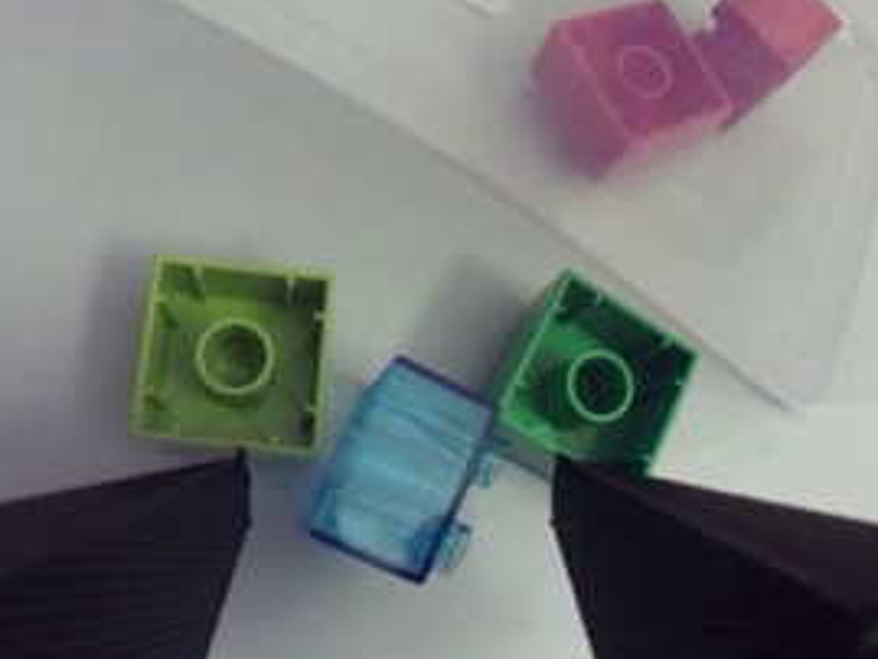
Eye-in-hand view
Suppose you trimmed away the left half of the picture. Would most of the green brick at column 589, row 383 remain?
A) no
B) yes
B) yes
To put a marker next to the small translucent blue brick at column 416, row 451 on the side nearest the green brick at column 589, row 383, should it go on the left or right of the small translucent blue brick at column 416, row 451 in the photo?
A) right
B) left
A) right
